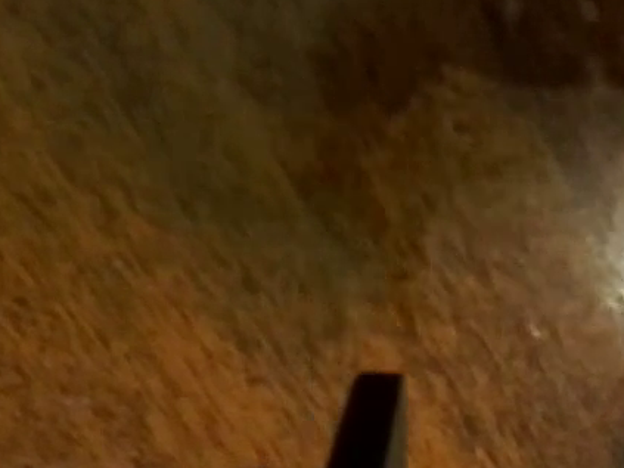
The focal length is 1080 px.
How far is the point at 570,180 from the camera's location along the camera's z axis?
15.7 cm

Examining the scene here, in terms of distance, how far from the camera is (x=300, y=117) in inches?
6.28

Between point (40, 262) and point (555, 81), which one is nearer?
point (555, 81)

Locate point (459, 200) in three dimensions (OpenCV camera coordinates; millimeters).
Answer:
(22, -5, 161)

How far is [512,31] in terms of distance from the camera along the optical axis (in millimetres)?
149

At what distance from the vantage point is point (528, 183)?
0.16 m

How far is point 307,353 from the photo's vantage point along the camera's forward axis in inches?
6.99

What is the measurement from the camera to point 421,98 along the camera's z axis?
15.5 centimetres

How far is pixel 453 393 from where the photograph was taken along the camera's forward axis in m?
0.18

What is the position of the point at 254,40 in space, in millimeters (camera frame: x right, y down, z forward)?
(-7, -27, 156)

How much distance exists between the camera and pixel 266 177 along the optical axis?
165mm

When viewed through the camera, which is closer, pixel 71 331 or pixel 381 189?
pixel 381 189

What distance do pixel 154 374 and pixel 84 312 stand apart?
1.5 cm

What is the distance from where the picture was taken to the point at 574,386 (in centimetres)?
17.2

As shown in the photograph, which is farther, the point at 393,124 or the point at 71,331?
the point at 71,331

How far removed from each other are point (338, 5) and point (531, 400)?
0.07m

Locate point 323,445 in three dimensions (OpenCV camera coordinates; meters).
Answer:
(0.002, 0.036, 0.185)

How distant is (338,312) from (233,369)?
0.02m

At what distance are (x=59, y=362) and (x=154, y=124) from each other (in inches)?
1.84

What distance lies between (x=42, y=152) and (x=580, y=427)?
9.5 cm
